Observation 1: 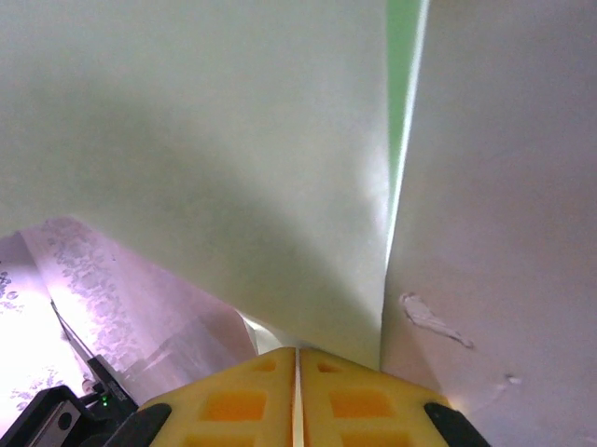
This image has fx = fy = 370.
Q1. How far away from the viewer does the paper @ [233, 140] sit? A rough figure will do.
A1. 3 in

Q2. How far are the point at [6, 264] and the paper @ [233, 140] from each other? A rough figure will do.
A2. 26 in

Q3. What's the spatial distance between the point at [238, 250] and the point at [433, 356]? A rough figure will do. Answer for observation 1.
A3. 2 in

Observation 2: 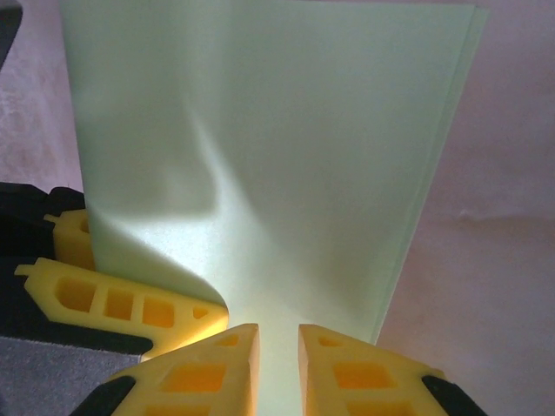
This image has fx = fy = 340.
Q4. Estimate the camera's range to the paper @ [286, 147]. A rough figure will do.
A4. 3 in

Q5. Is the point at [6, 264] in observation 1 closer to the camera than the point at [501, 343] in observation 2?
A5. No

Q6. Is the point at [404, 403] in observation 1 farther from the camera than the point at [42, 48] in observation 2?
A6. No

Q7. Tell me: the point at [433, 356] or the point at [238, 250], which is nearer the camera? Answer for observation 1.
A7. The point at [433, 356]

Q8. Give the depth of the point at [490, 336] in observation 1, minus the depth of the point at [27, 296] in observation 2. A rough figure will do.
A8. -1 in

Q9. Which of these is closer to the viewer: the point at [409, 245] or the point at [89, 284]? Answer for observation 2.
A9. The point at [409, 245]

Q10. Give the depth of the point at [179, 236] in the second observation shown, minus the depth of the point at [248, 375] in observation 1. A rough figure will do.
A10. 1 in

